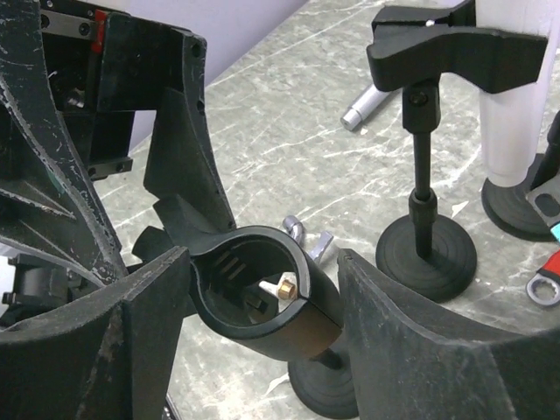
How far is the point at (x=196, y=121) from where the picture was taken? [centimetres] ~22 cm.
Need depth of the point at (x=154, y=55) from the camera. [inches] ~8 in.
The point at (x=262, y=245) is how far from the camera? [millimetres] ~153 mm.
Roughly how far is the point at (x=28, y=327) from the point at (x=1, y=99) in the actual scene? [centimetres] ~12 cm.
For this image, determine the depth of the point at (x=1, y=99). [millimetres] ~148 mm.
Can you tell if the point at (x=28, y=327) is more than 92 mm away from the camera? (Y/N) N.
